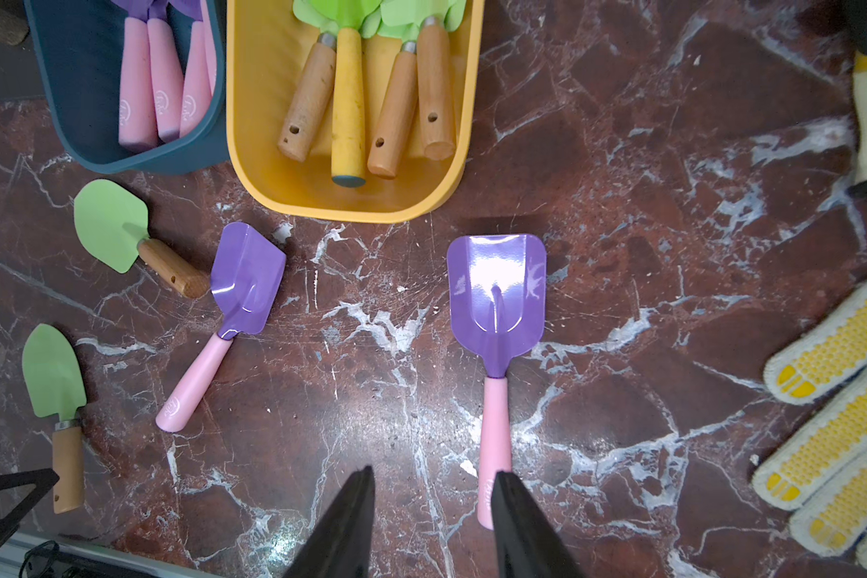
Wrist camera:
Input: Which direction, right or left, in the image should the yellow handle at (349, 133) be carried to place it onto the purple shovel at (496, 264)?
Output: right
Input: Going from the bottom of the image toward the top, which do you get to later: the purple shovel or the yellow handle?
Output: the yellow handle
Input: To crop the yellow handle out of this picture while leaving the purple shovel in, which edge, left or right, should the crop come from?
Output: left
